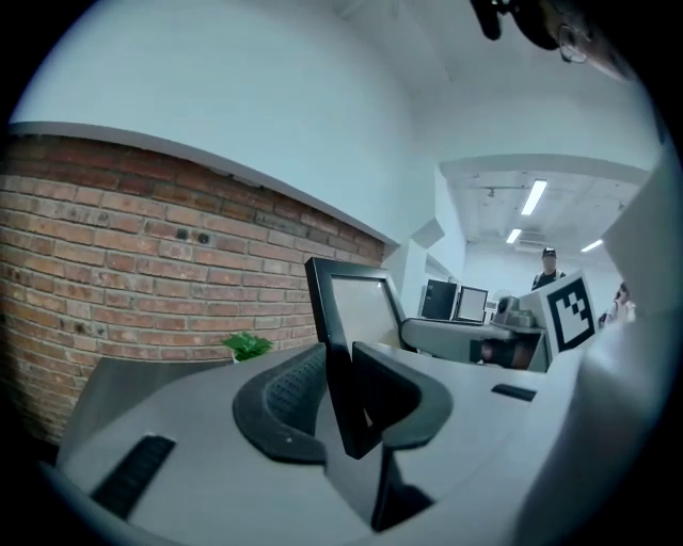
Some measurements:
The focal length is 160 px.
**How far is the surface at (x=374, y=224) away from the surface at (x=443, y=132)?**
roughly 116.4 cm

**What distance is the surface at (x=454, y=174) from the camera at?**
That's 108.9 cm.

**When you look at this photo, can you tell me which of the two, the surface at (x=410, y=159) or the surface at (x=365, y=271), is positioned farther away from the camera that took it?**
The surface at (x=410, y=159), I'd say.

